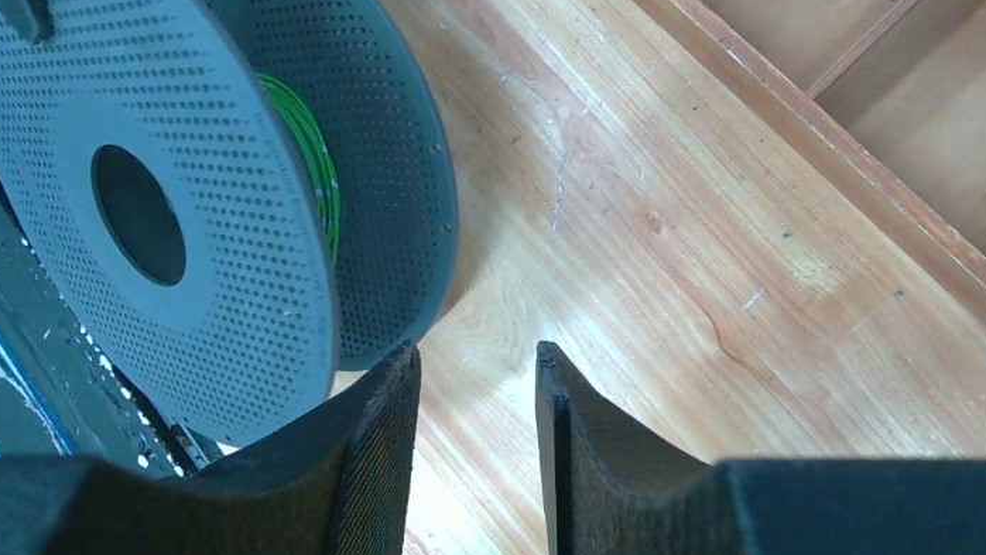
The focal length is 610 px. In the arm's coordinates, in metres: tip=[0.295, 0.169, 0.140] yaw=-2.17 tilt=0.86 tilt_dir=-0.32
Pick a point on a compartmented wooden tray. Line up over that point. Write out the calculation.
Compartmented wooden tray: at (911, 52)
Spot straight below the gripper: (578, 306)
Offset right in the image ≈ 0.124 m
Offset up in the image ≈ 0.098 m
Image right, in the arm's axes = (cos(yaw), sin(yaw)) = (cos(-2.17), sin(-2.17)) = (-0.564, -0.826)
Image up, in the arm's axes = (-sin(yaw), cos(yaw)) = (0.826, -0.564)
Move = offset right * image right + offset up * image up = 0.124 * (-0.564, -0.826) + 0.098 * (0.826, -0.564) = (0.011, -0.158) m
New position = tip + move = (0.295, 0.169) + (0.011, -0.158) = (0.306, 0.011) m
Length of the move = sqrt(0.011^2 + (-0.158)^2) = 0.158 m
Lined up before moving (within 0.02 m)? 0.158 >= 0.02, so no
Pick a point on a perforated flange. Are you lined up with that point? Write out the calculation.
Perforated flange: at (154, 174)
Spot straight below the gripper: (578, 306)
Offset right in the image ≈ -0.120 m
Offset up in the image ≈ 0.050 m
Image right, in the arm's axes = (cos(yaw), sin(yaw)) = (cos(-2.17), sin(-2.17)) = (-0.564, -0.826)
Image up, in the arm's axes = (-sin(yaw), cos(yaw)) = (0.826, -0.564)
Move = offset right * image right + offset up * image up = -0.120 * (-0.564, -0.826) + 0.050 * (0.826, -0.564) = (0.109, 0.071) m
New position = tip + move = (0.295, 0.169) + (0.109, 0.071) = (0.404, 0.240) m
Length of the move = sqrt(0.109^2 + 0.071^2) = 0.130 m
Lined up (within 0.02 m)? 0.130 >= 0.02, so no
